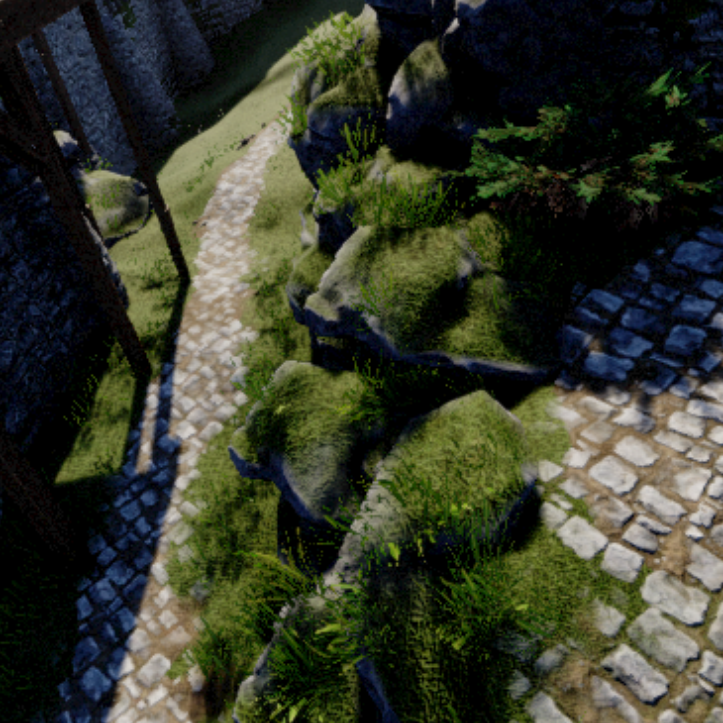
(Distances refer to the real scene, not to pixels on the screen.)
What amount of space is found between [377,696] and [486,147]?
6.84 m

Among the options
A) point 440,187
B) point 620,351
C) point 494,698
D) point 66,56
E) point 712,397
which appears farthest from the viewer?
point 66,56

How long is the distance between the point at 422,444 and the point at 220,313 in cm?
709

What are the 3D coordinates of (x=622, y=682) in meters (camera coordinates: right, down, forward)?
(1.77, 2.22, 4.39)

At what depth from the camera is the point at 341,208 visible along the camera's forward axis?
9387mm

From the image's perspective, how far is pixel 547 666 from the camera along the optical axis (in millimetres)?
4482

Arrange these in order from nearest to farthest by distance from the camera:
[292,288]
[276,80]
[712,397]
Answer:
[712,397]
[292,288]
[276,80]

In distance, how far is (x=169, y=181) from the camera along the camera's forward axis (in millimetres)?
21382

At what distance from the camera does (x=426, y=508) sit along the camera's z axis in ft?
17.0

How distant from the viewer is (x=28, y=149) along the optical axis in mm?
8311

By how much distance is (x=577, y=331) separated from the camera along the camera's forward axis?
6824 millimetres

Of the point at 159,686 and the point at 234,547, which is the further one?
the point at 234,547

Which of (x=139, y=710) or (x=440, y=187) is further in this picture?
(x=440, y=187)

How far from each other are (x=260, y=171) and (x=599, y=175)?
496 inches

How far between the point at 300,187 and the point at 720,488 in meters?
12.7

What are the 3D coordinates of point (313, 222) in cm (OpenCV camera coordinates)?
(-84, -223, 1060)

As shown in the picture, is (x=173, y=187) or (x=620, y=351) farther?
(x=173, y=187)

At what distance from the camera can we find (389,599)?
204 inches

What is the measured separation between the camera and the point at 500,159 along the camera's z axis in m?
7.55

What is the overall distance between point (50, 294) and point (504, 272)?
8.39 metres

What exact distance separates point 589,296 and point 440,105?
12.1 ft

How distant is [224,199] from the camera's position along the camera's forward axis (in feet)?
56.5

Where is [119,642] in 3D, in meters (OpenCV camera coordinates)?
(-2.99, 3.48, 7.28)
